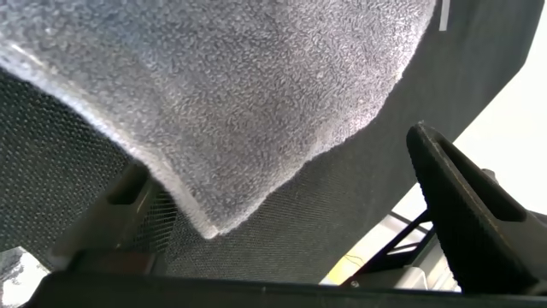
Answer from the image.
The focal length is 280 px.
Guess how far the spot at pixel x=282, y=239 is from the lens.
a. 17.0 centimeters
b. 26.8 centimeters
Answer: a
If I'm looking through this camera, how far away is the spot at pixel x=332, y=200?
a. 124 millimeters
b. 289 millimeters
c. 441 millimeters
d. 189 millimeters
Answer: d
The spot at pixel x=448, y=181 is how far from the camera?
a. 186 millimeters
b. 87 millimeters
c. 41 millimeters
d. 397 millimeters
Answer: b
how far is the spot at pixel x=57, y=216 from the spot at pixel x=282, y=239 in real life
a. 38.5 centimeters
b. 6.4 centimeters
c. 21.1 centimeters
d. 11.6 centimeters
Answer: d
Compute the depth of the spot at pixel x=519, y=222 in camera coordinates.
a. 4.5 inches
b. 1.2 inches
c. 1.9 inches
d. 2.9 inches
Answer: d
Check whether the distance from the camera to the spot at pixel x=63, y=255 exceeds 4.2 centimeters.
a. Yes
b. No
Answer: a
